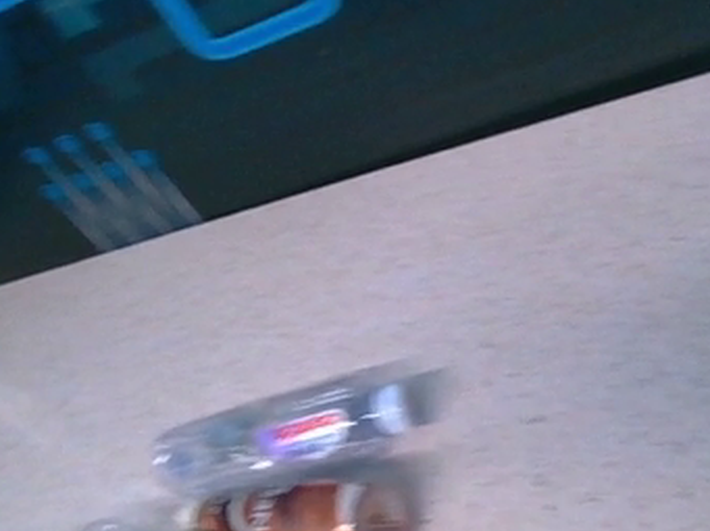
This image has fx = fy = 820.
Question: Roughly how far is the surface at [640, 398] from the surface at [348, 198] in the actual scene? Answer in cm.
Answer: About 34.3cm, straight-line.

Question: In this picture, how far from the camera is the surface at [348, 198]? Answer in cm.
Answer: Looks like 73.0cm.

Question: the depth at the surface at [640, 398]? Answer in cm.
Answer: Approximately 46.7cm.

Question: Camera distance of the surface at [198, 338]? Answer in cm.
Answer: Its depth is about 70.3cm.

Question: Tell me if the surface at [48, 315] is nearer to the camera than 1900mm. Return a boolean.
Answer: True

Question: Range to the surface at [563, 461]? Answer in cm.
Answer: Close to 46.4cm.

